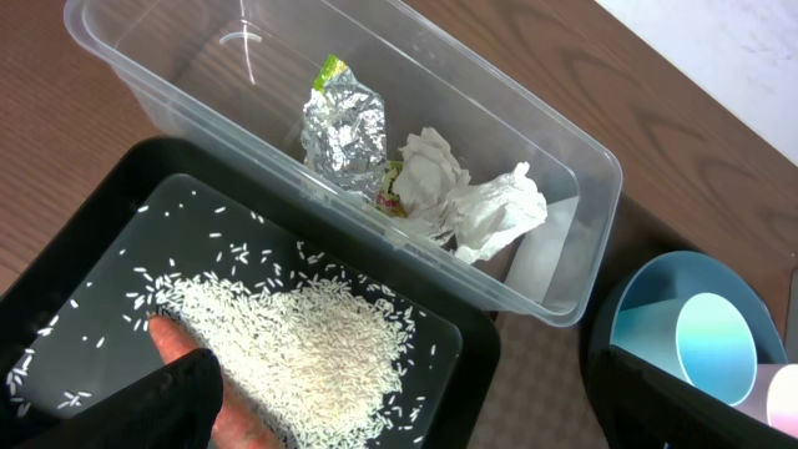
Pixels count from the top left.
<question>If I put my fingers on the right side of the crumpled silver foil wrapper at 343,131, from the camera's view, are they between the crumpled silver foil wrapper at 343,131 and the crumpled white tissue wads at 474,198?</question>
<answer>Yes.</answer>
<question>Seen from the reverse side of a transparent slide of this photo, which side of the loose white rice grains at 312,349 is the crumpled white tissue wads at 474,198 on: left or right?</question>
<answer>Left.</answer>
